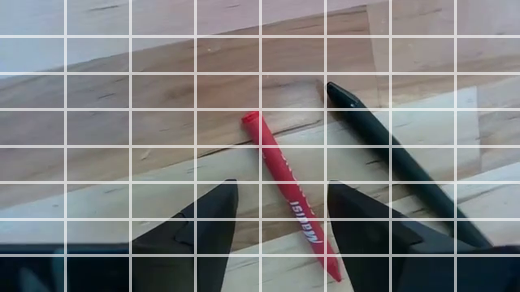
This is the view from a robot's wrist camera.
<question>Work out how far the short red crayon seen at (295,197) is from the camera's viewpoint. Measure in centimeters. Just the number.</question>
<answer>10.0</answer>
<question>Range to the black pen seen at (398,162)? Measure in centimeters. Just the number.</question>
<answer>10.4</answer>
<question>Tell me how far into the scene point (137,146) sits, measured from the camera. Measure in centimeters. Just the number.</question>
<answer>9.3</answer>
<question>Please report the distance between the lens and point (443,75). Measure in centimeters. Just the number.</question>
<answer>10.4</answer>
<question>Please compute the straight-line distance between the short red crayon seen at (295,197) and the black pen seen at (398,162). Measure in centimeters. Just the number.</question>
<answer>4.3</answer>
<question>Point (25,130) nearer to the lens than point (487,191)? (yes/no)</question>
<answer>yes</answer>
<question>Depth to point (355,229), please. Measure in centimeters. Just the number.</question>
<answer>8.1</answer>
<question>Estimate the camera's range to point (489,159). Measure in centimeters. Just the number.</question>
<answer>11.4</answer>
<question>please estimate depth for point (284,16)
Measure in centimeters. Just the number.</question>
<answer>9.1</answer>
